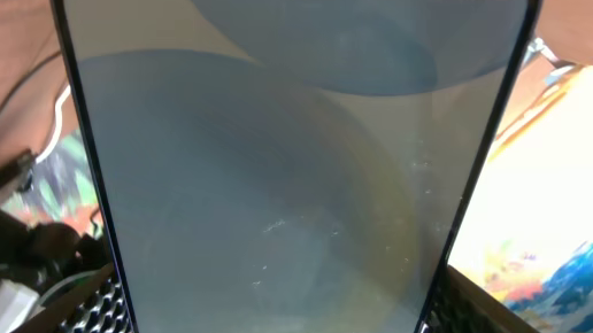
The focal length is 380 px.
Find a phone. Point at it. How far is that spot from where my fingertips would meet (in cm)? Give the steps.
Where the fingertips would meet: at (263, 285), depth ~ 9.5 cm
Phone: at (291, 72), depth ~ 6.4 cm
Ahead = object depth - fingertip depth = 6.4 - 9.5 = -3.1 cm
Right of the fingertips ~ 0.5 cm
Down from the fingertips ~ -4.8 cm
Distance = sqrt(ahead**2 + right**2 + down**2) = sqrt((-3.1)**2 + 0.5**2 + (-4.8)**2) = 5.7 cm
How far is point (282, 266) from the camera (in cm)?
8.3
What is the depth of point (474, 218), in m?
1.123
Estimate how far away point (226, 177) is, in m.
0.073
